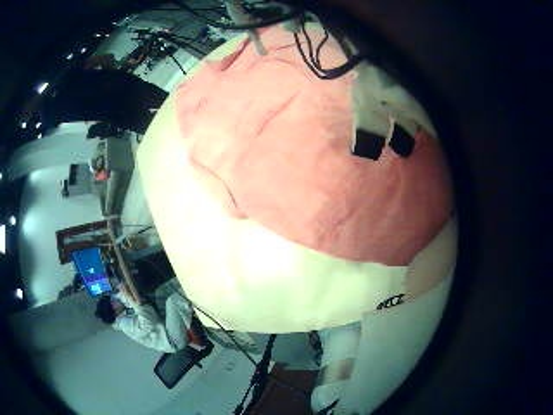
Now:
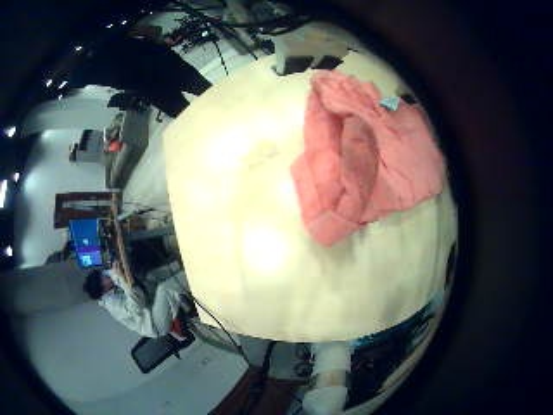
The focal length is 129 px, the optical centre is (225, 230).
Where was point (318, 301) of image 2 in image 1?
[308, 285]
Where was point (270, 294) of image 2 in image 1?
[255, 285]
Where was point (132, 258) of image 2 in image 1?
[138, 278]
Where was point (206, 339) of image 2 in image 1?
[226, 345]
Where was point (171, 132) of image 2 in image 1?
[144, 147]
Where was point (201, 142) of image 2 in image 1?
[166, 153]
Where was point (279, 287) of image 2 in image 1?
[261, 277]
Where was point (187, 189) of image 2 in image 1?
[163, 199]
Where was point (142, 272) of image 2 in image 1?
[151, 290]
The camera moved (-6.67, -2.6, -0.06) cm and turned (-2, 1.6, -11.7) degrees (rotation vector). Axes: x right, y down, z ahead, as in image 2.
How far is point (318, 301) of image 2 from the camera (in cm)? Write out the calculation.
In image 1: (308, 285)
Lens distortion: too large to triangulate
Depth ≈ 19.8 cm
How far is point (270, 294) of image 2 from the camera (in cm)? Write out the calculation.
In image 1: (255, 285)
Lens distortion: too large to triangulate
Depth ≈ 25.7 cm
